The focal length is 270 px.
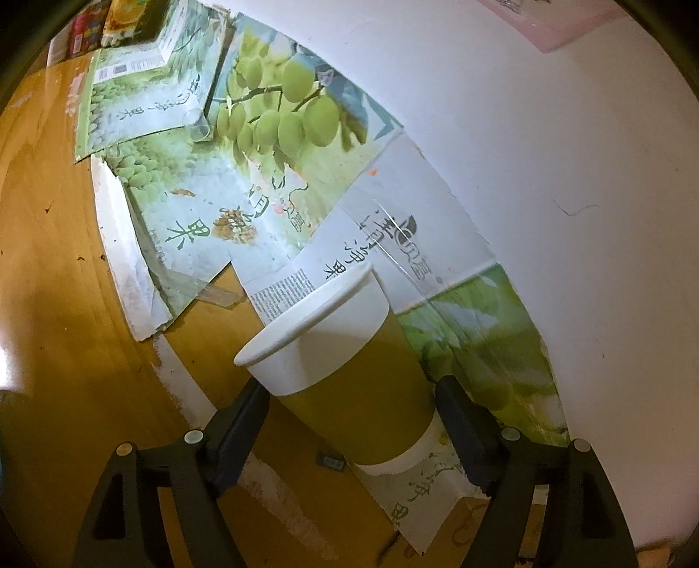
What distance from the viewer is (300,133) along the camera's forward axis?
0.105m

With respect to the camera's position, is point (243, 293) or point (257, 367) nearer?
point (257, 367)

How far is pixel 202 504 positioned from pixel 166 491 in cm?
7.2

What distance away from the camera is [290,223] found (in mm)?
140

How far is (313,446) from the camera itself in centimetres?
12.8

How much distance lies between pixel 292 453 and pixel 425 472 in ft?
0.299

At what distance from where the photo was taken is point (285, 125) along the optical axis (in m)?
0.108

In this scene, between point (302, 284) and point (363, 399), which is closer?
point (363, 399)

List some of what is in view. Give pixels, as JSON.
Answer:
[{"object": "wooden table", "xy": [53, 262]}]

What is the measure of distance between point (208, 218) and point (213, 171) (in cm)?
4.1

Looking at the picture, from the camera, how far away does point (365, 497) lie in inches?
5.14

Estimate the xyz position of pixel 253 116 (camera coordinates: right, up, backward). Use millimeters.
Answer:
(-58, 110, -118)

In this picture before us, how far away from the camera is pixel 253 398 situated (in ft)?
0.298

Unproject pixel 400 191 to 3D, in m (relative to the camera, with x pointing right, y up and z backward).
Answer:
(0.017, 0.043, -0.090)

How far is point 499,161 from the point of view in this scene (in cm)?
6.4

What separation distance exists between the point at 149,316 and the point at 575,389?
0.190 m

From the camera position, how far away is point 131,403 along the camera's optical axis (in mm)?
86

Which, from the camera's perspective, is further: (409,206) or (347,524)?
(347,524)
